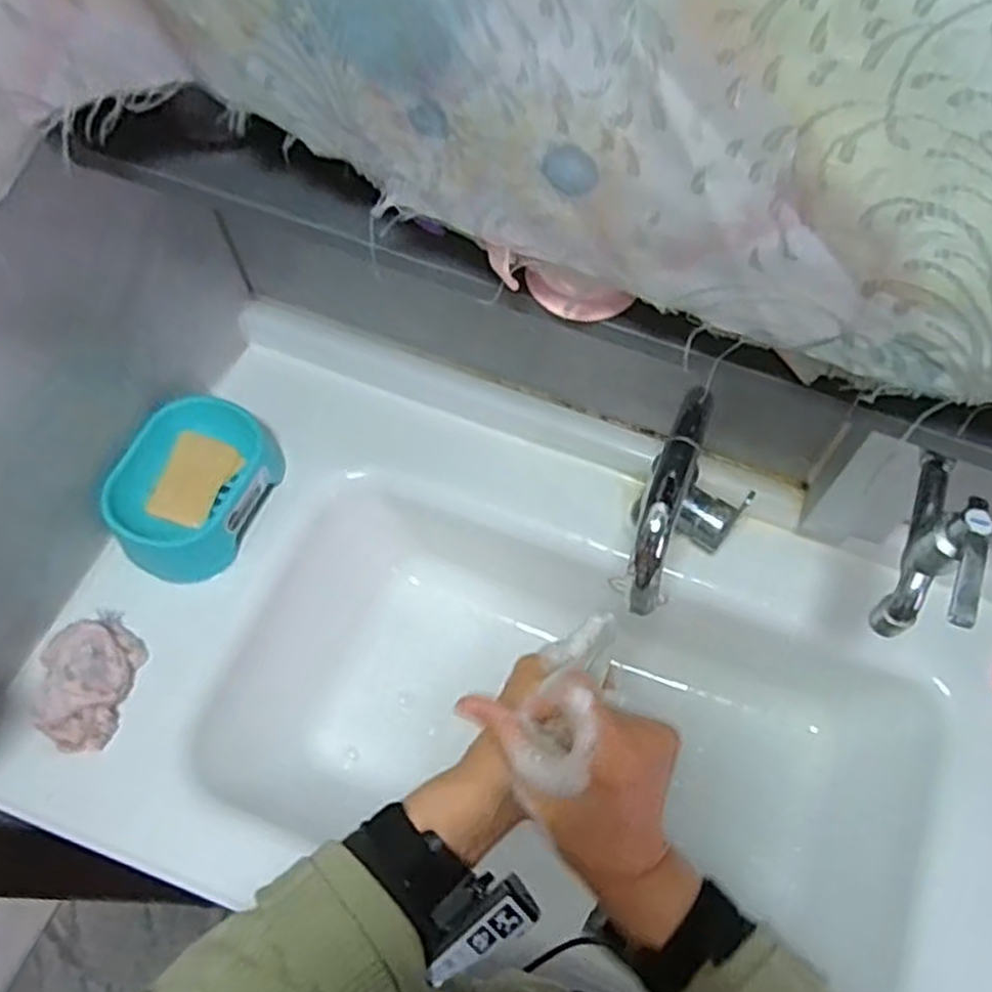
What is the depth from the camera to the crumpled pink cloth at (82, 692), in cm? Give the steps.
Edges: (89, 617), (89, 753)
Real size across the line of sight ~ 11.2 cm
Size in the image = 753 - 617 = 136 px
Focal length ~ 780 px
Depth = focal length * real size / size in the image = 780 * 11.2 / 136 = 64.2 cm
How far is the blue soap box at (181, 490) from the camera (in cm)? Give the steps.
Edges: (238, 405), (139, 568)
Real size across the line of sight ~ 17.3 cm
Size in the image = sqrt((238 - 139)**2 + (568 - 405)**2) = 191 px
Depth = focal length * real size / size in the image = 780 * 17.3 / 191 = 70.6 cm
